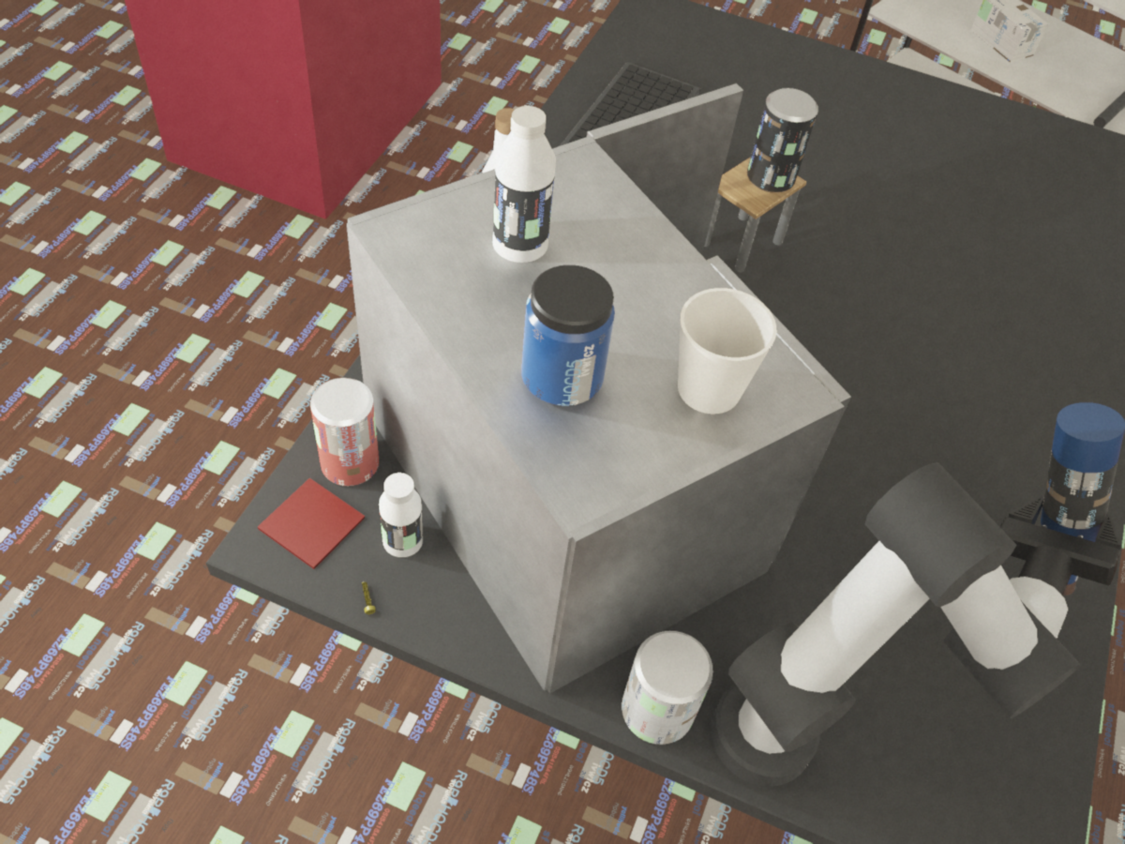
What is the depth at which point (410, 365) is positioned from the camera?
107.6 centimetres

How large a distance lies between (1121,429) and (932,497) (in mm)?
305

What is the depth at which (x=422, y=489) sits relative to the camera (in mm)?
1230

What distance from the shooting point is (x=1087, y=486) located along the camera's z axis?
41.95 inches

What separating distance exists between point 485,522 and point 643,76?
0.96 metres

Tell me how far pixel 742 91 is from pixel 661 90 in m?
0.48

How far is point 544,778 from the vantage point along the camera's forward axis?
1.78 m

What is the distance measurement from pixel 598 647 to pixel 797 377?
1.102 ft

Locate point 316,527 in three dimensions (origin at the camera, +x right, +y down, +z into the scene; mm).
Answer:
(-272, 117, 1207)

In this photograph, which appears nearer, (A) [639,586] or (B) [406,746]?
(A) [639,586]

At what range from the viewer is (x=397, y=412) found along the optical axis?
1.19 m

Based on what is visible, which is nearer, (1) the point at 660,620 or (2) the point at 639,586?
(2) the point at 639,586

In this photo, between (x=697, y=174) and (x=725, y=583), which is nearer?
(x=725, y=583)

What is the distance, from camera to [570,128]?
1669 mm

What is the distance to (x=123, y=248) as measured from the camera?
2.42 meters

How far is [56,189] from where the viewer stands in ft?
8.24

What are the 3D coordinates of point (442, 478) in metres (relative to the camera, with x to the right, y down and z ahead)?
(-0.124, 0.059, 1.136)
